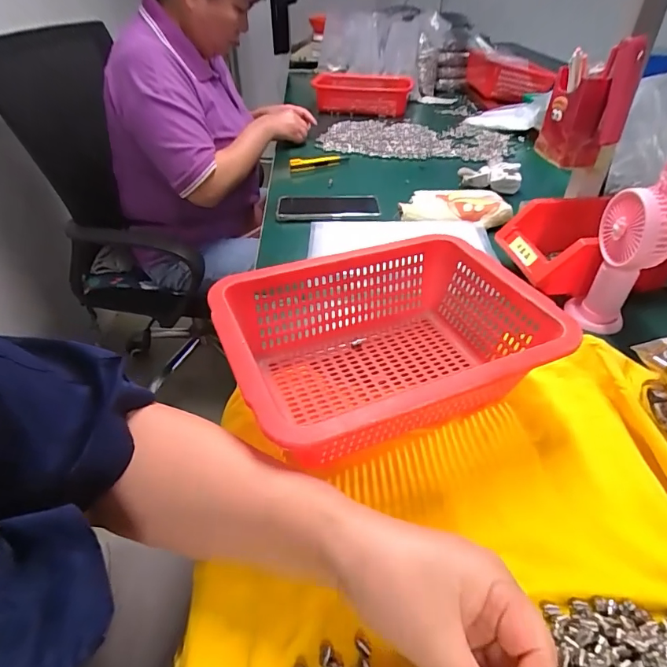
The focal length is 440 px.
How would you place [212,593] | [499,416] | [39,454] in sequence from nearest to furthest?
[39,454] → [212,593] → [499,416]

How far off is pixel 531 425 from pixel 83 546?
0.336 metres

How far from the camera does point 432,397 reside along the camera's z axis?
297 mm

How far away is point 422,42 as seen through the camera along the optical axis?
141.9cm

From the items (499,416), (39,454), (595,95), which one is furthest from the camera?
(595,95)

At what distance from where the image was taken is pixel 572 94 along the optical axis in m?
0.523

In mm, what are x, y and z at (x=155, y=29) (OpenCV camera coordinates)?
(-339, -578, 845)

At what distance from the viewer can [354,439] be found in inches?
12.81

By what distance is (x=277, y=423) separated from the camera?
0.275m

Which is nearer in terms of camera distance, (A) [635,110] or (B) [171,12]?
(A) [635,110]

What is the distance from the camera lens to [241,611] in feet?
0.875

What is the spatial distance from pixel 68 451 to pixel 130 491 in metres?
0.044

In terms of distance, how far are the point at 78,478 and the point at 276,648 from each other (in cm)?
15.1

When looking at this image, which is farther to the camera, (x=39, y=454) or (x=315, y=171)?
(x=315, y=171)

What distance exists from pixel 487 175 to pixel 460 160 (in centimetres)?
20.2

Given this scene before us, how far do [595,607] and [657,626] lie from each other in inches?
1.29

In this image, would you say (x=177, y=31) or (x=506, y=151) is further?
(x=506, y=151)

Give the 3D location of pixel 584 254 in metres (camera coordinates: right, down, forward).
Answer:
(0.273, -0.086, 0.483)

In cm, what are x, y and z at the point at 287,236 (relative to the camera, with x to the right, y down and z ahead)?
(-7.4, -15.6, 71.3)

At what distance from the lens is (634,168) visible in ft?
2.168

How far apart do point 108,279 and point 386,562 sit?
109.1 centimetres

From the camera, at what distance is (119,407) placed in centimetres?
28.7

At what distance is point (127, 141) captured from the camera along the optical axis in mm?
856
